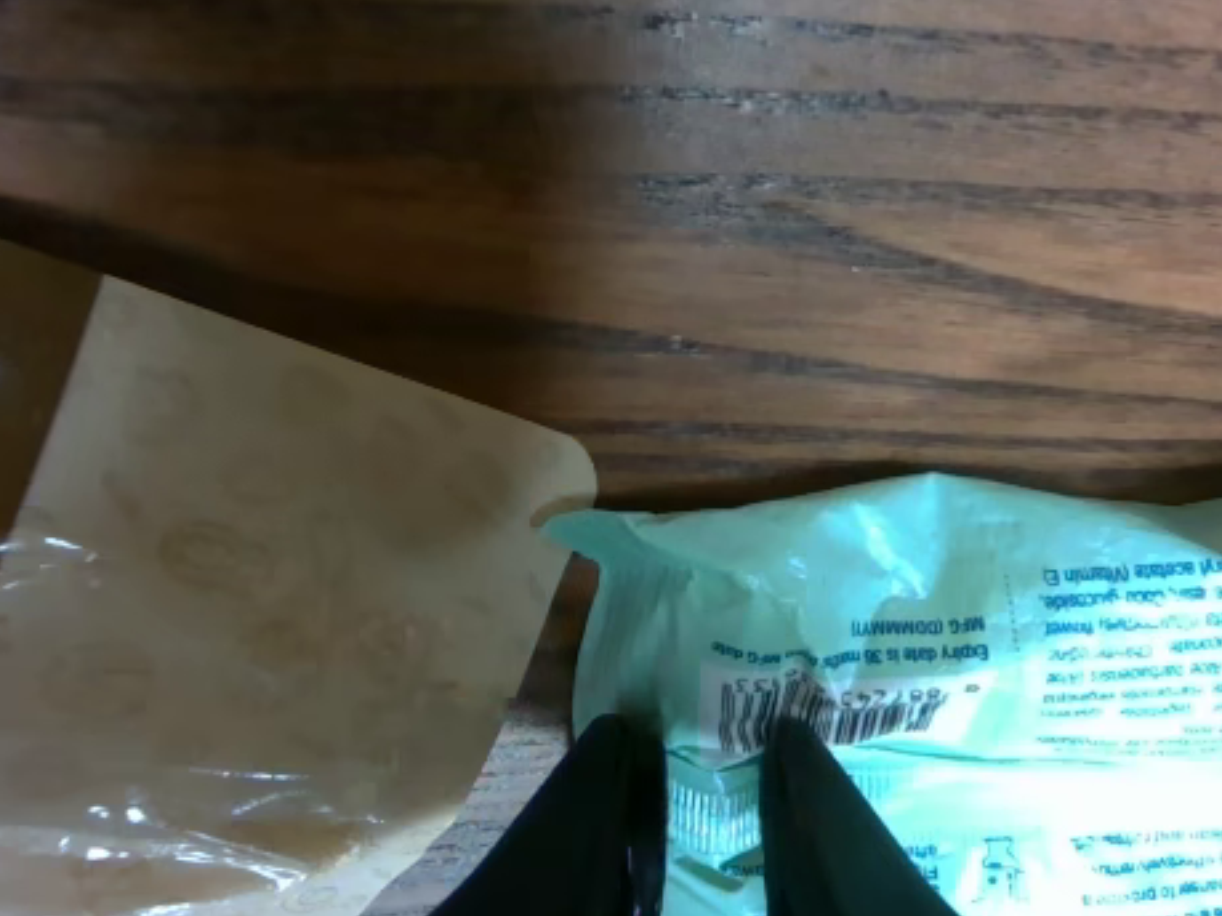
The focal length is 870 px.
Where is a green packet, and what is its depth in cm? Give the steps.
Position in the image: (975, 621)
Opposite edges: (1050, 495), (1064, 761)
Apparent size = √((1064 - 1050)² + (761 - 495)²) = 266 px
Physical size ≈ 2.9 cm
Distance = focal length × physical size / apparent size = 870 × 2.9 / 266 = 9.5 cm
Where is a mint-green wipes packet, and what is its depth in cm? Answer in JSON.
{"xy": [1154, 704], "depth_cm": 8.9}
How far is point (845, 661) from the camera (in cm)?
8.7
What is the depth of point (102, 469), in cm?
6.6
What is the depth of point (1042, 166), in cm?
8.7
